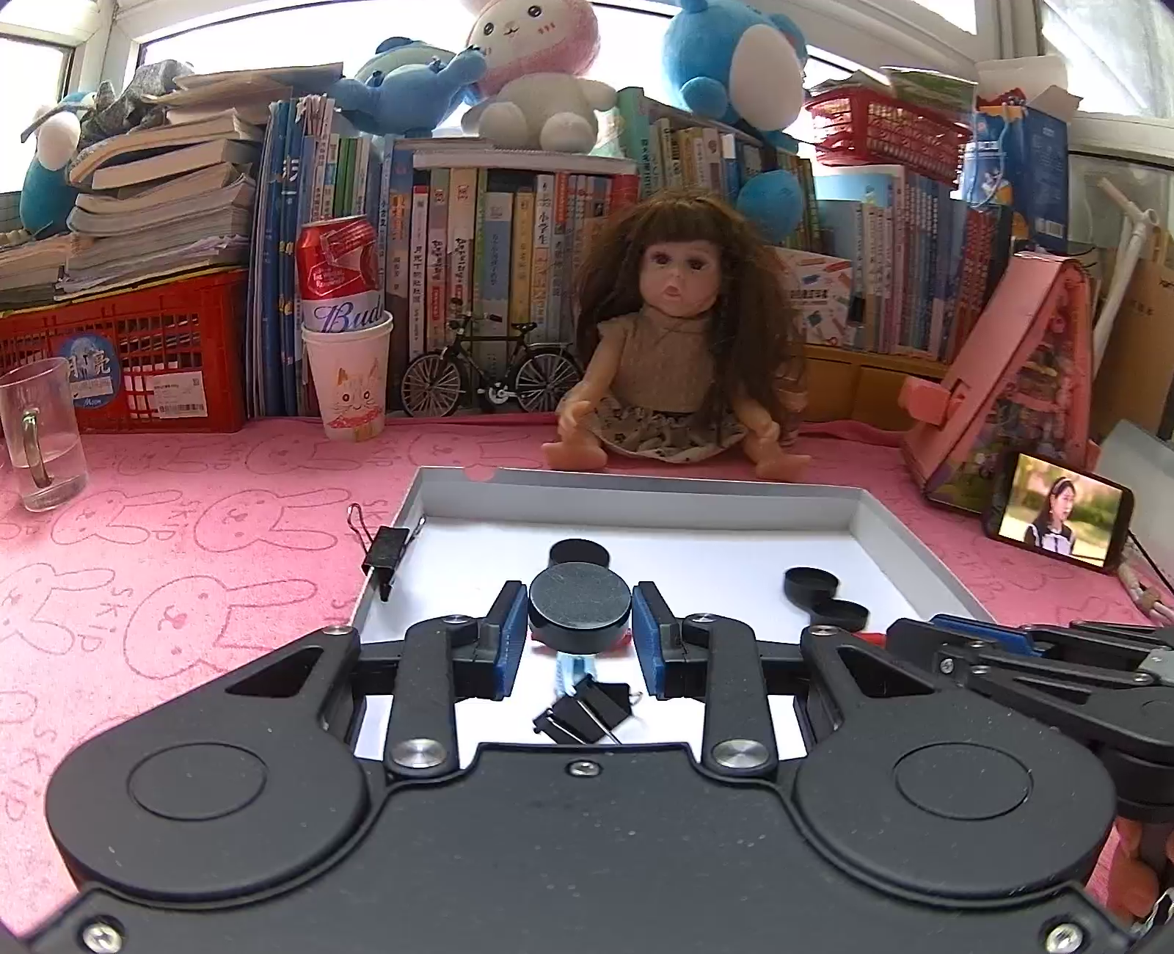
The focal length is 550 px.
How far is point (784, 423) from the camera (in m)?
0.485
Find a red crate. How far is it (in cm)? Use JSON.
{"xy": [862, 127], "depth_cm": 49.2}
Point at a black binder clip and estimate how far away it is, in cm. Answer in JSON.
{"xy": [593, 710], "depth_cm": 17.4}
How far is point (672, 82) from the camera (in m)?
0.474
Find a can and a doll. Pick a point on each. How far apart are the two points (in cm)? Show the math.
Can: at (336, 253), depth ≈ 35.5 cm
Doll: at (687, 336), depth ≈ 42.9 cm
Gap in the image plane ≈ 27.1 cm
Depth gap = 42.9 − 35.5 = 7.4 cm
Straight-line distance = √(gap in the image plane² + depth gap²) = √(27.1² + 7.4²) = 28.1 cm
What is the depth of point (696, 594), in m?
0.284
